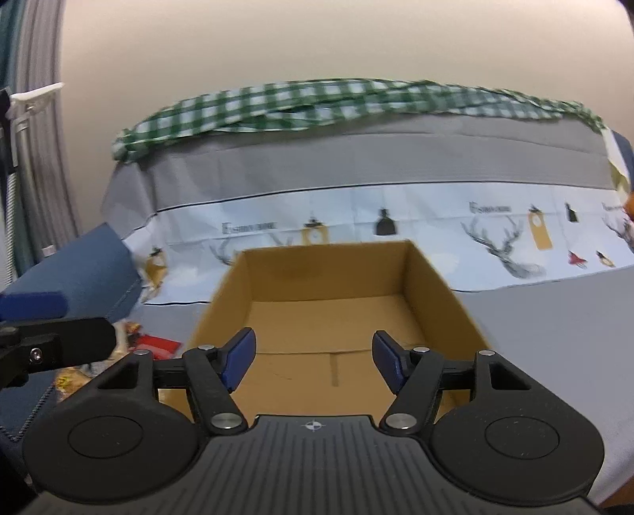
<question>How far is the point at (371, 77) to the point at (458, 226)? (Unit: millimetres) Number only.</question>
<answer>477</answer>
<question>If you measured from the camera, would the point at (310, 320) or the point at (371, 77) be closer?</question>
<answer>point at (310, 320)</answer>
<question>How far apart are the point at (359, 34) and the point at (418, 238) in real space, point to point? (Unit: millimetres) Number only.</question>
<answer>623</answer>
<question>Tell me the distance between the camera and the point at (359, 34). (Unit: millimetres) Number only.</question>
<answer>663</answer>
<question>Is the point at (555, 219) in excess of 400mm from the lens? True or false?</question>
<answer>true</answer>
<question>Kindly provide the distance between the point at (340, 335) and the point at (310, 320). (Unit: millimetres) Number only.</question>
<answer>60</answer>
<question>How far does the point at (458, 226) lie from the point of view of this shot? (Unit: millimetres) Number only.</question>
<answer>670</answer>
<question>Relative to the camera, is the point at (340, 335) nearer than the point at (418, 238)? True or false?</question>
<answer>true</answer>
